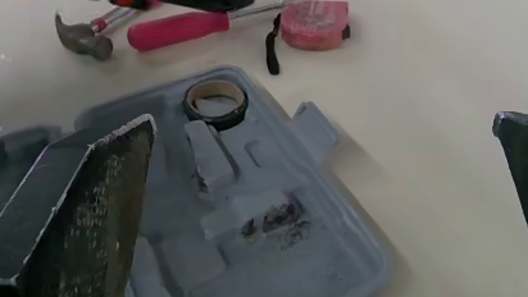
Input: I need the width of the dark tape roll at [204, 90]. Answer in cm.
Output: roughly 4.4 centimeters
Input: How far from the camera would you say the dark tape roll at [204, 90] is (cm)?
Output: roughly 35.2 centimeters
